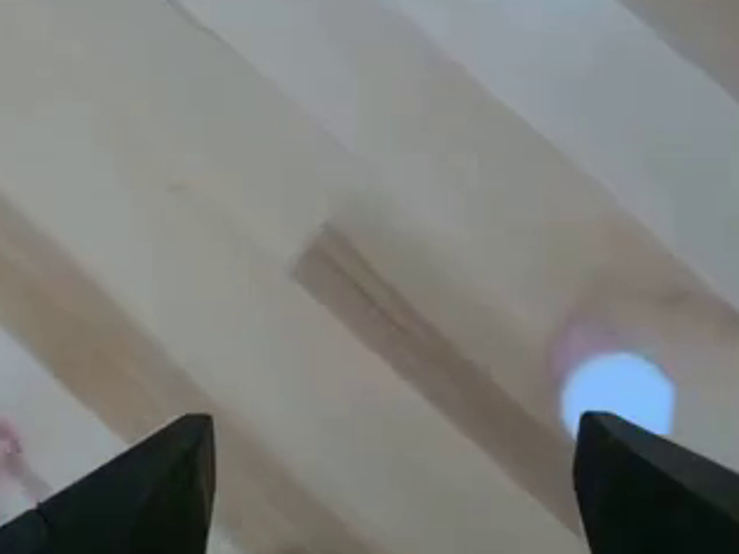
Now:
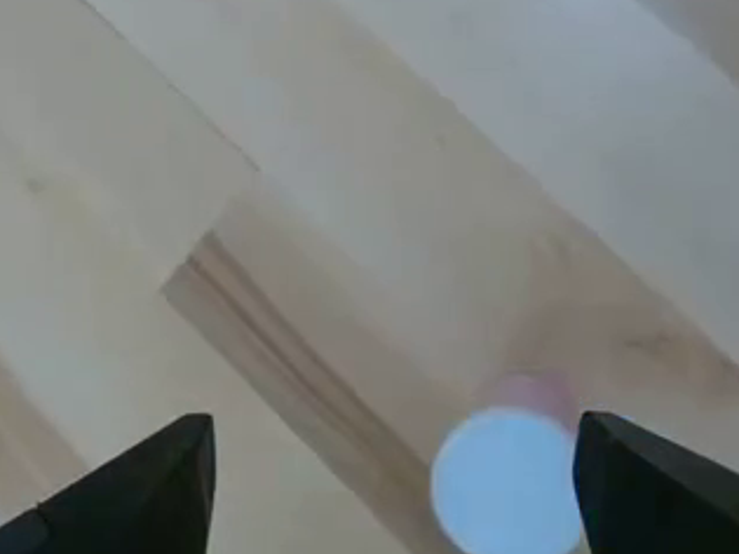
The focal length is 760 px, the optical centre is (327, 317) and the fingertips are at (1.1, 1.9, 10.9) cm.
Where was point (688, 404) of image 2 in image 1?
[709, 344]
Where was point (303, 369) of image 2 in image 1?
[409, 328]
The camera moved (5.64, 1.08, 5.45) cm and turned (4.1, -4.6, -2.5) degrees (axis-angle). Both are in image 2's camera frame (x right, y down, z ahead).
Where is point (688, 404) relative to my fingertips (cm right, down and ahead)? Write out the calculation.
Same point in image 1: (709, 344)
Lens distortion: small
Without the rotation = (709, 344) rotated by (-4.1, 4.6, 2.5) degrees = (789, 420)
Shift in x = 789 - 688 = 101 px
Pixels from centre = 789 - 327 = 462 px
Depth = (focal length · move right - pixels from centre · move ahead) / shift = (760 · 5.64 - 462 · 5.45) / 101 = (4286.4 - 2517.9) / 101 = 1768.5 / 101 = 17.5 cm
Right of the camera = (x - centre x) · depth / focal length = (688 - 327) · 17.5 / 760 = 8.3 cm
Down from the camera = (y - centre y) · depth / focal length = (404 - 317) · 17.5 / 760 = 2.0 cm
Offset = (right, down, depth) - fingertips = (8.3, 2.0, 17.5) - (1.1, 1.9, 10.9) = (7.2, 0.1, 6.6) cm
Would the fingertips close on that exact spot? no
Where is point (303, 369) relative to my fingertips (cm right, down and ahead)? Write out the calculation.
Same point in image 1: (409, 328)
Lens distortion: small
Without the rotation = (409, 328) rotated by (-4.1, 4.6, 2.5) degrees = (470, 388)
Shift in x = 470 - 303 = 167 px
Pixels from centre = 470 - 327 = 143 px
Depth = (focal length · move right - pixels from centre · move ahead) / shift = (760 · 5.64 - 143 · 5.45) / 167 = (4286.4 - 779.35) / 167 = 3507.05 / 167 = 21.0 cm
Right of the camera = (x - centre x) · depth / focal length = (303 - 327) · 21.0 / 760 = -0.7 cm
Down from the camera = (y - centre y) · depth / focal length = (369 - 317) · 21.0 / 760 = 1.4 cm
Offset = (right, down, depth) - fingertips = (-0.7, 1.4, 21.0) - (1.1, 1.9, 10.9) = (-1.8, -0.5, 10.1) cm
Would the fingertips close on that exact spot? no
